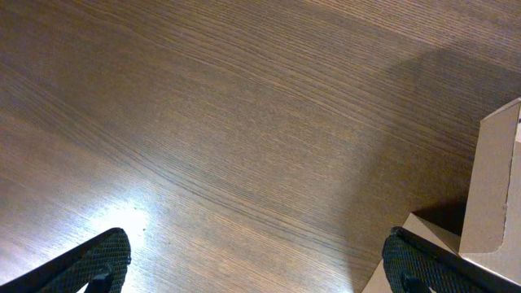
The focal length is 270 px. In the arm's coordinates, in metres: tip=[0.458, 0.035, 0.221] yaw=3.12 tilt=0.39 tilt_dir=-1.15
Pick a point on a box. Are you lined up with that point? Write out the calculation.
Box: at (491, 235)
Where the gripper would land: (293, 155)
Gap right in the image ≈ 0.149 m
Gap up in the image ≈ -0.038 m
Image right, in the arm's axes = (cos(yaw), sin(yaw)) = (cos(3.12), sin(3.12)) = (-1.000, 0.022)
Image up, in the arm's axes = (-sin(yaw), cos(yaw)) = (-0.022, -1.000)
Move = gap right · image right + gap up · image up = 0.149 · (-1.000, 0.022) + (-0.038) · (-0.022, -1.000) = (-0.148, 0.041) m
Target = tip + move = (0.458, 0.035) + (-0.148, 0.041) = (0.310, 0.076) m
Distance to move = √((-0.148)² + 0.041²) = 0.154 m
Lined up (within 0.02 m)? 0.154 ≥ 0.02, so no
